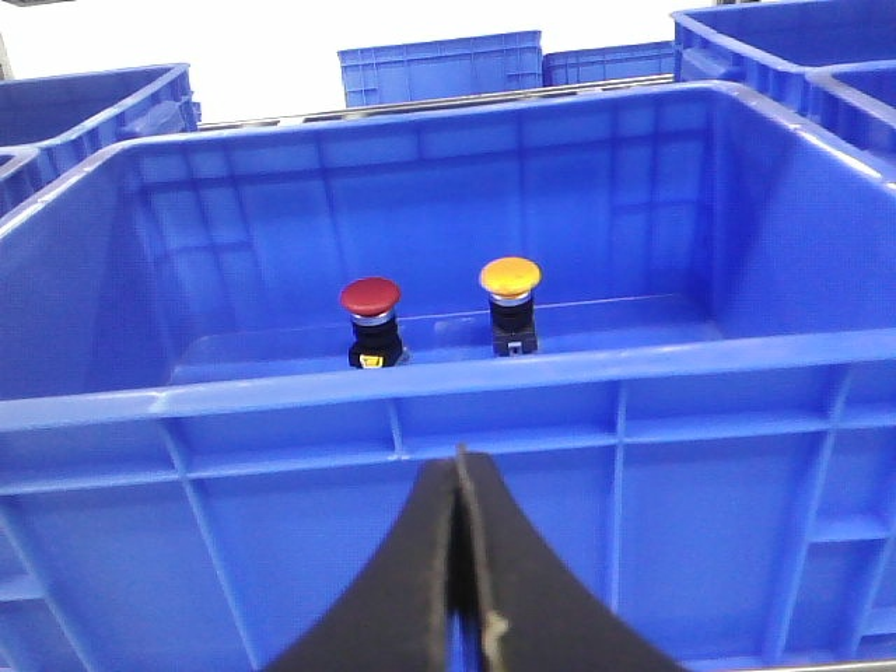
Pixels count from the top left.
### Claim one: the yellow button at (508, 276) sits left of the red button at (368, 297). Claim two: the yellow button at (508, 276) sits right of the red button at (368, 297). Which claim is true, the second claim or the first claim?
The second claim.

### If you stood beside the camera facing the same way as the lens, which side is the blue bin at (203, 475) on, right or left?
Left.

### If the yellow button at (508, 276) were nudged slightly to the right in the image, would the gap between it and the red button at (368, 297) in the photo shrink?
No.

